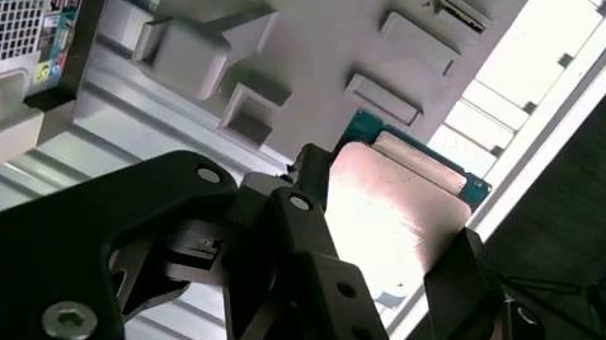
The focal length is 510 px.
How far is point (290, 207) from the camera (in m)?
0.11
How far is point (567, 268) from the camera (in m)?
1.36
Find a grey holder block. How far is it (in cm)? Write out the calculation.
Position in the image: (186, 56)
Opposite edges: (203, 23), (210, 95)
Apparent size = sqrt((210 - 203)^2 + (95 - 23)^2) = 72 px
True size: about 3.3 cm
Depth = focal length * true size / apparent size = 510 * 3.3 / 72 = 23.4 cm
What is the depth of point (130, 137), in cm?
40.7
